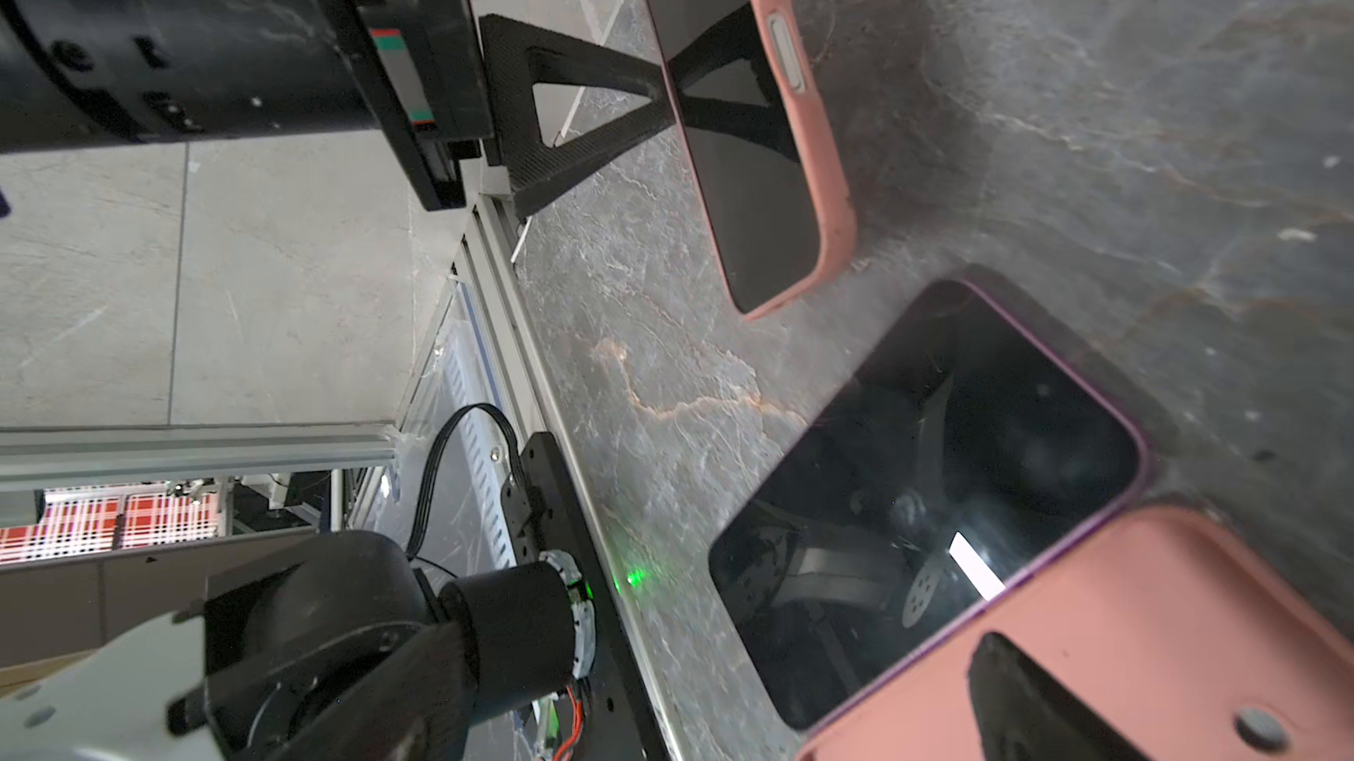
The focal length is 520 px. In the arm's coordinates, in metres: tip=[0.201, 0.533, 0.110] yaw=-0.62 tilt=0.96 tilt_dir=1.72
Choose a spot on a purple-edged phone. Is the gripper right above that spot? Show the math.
Purple-edged phone: pixel (930, 493)
Spot straight below the gripper: (918, 568)
Offset right in the picture ≈ 0.006 m
Offset up in the picture ≈ 0.021 m
Picture right, in the arm's axes = (cos(yaw), sin(yaw)) = (cos(-0.62), sin(-0.62)) = (0.814, -0.581)
Picture up, in the arm's axes = (-sin(yaw), cos(yaw)) = (0.581, 0.814)
Move = offset right × picture right + offset up × picture up = 0.006 × (0.814, -0.581) + 0.021 × (0.581, 0.814) = (0.017, 0.014) m
New position = tip + move = (0.201, 0.533) + (0.017, 0.014) = (0.218, 0.547) m
Distance to move = √(0.017² + 0.014²) = 0.022 m
Lined up (within 0.02 m)? 0.022 ≥ 0.02, so no
